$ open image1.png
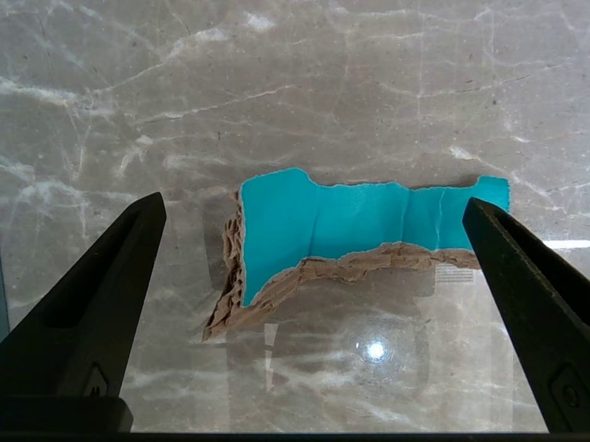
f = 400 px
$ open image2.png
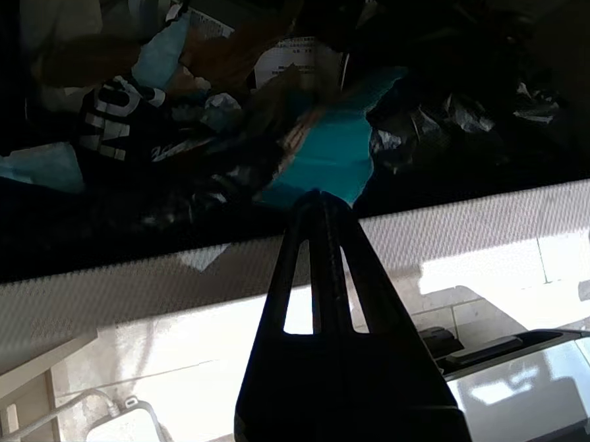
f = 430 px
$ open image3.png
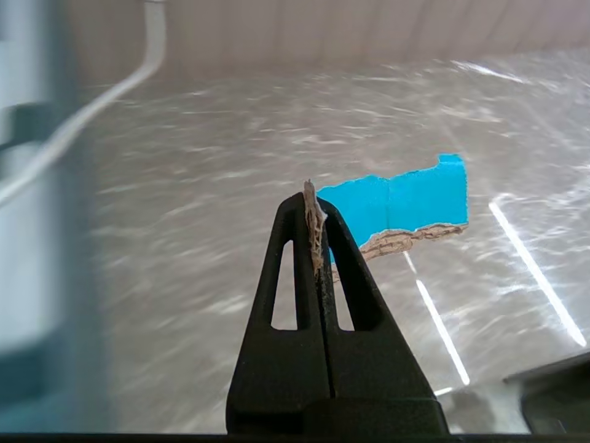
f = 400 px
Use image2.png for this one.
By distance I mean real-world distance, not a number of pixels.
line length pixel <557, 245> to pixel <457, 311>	22.9 centimeters.
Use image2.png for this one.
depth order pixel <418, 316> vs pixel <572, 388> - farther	Pixel <418, 316>.
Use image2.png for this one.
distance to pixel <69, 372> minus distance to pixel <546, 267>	-12.8 centimeters.
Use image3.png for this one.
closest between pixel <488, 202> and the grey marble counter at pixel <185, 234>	The grey marble counter at pixel <185, 234>.
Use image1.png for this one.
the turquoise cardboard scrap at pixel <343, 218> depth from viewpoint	14.2 centimeters.
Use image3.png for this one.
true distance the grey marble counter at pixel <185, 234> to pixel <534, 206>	45.2 centimeters.
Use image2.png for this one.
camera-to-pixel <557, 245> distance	78.6 centimeters.
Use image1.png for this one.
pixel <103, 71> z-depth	14.3 centimeters.
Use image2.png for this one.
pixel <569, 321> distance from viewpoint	77.8 centimeters.
